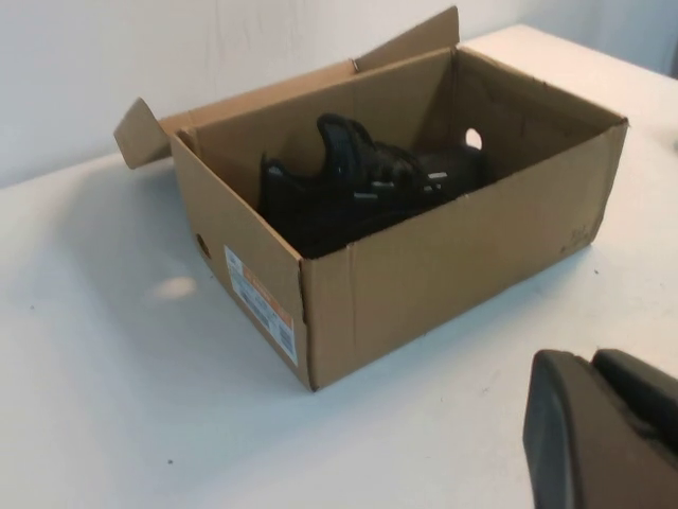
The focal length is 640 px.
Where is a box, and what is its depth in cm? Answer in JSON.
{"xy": [445, 265], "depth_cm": 45.2}
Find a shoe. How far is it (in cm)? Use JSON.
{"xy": [360, 191], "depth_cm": 53.1}
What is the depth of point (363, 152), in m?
0.531
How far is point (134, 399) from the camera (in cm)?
47.8
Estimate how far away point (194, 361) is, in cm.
50.4
